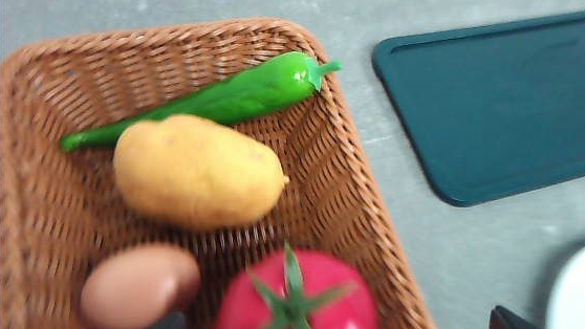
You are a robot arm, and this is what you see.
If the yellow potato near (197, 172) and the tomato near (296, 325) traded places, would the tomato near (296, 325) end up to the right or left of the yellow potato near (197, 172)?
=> left
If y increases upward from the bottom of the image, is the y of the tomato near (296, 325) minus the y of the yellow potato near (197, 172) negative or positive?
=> negative
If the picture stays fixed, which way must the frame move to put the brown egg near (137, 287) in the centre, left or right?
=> left
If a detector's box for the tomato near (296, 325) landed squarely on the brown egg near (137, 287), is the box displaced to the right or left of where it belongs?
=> left
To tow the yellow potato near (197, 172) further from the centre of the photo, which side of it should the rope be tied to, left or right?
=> left
